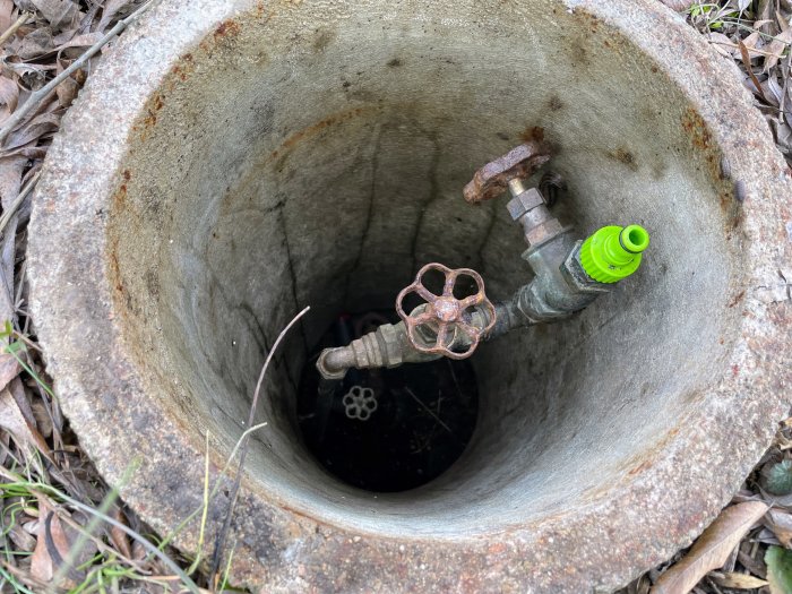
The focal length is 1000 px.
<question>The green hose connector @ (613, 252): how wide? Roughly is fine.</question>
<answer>34 millimeters</answer>
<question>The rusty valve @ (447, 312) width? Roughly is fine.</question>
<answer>65 millimeters</answer>
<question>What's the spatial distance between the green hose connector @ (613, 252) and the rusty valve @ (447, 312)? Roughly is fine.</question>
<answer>115 millimeters</answer>
